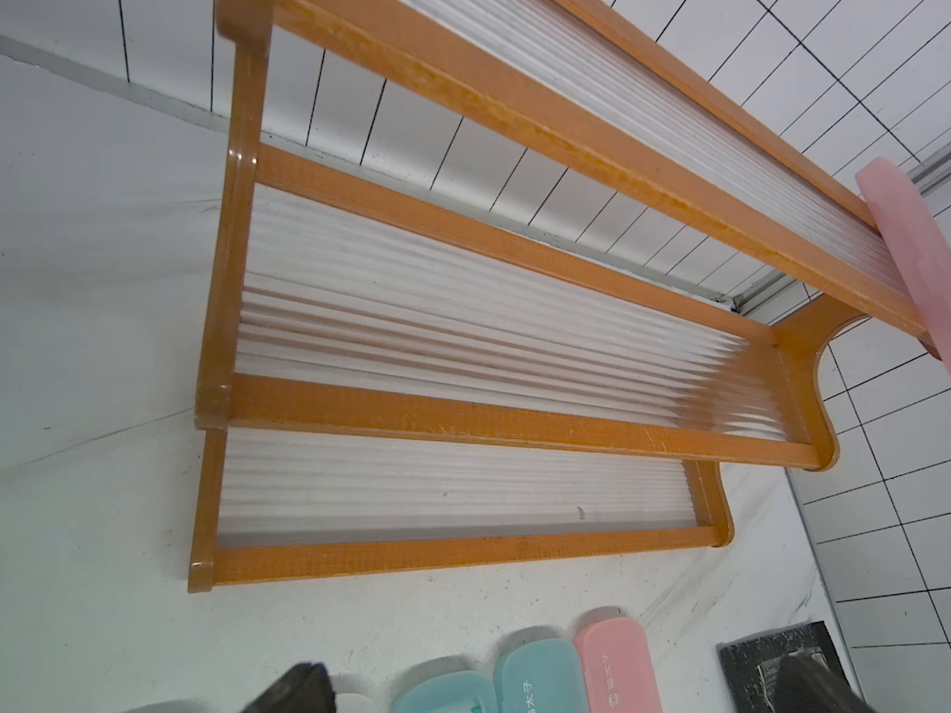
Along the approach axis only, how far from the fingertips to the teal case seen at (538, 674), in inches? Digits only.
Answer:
7.1
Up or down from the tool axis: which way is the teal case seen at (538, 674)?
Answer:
down
